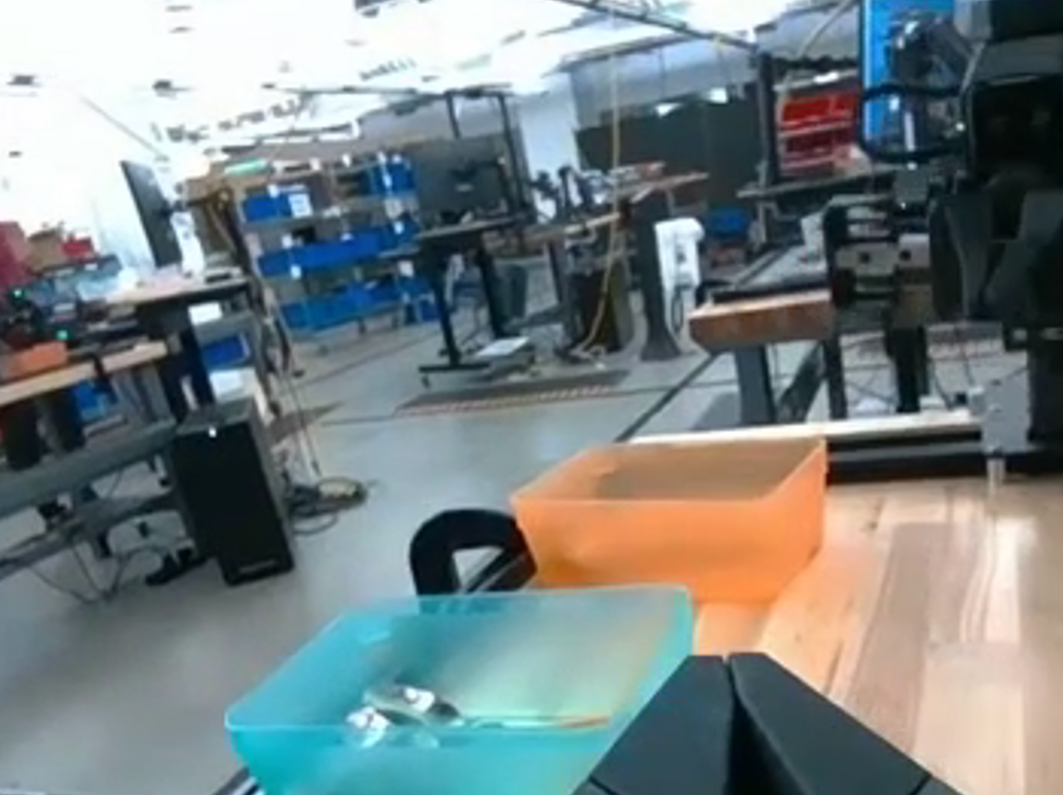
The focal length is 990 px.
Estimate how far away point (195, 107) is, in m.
4.986
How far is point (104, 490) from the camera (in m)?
4.099
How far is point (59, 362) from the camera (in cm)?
327.7
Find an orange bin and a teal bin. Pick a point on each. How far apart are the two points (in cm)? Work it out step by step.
Orange bin: at (693, 517), depth ~ 57.7 cm
Teal bin: at (548, 659), depth ~ 49.0 cm
Difference across the image ~ 10.5 cm
Depth difference = 57.7 - 49.0 = 8.7 cm
Total distance = sqrt(difference across the image**2 + depth difference**2) = sqrt(10.5**2 + 8.7**2) = 13.6 cm
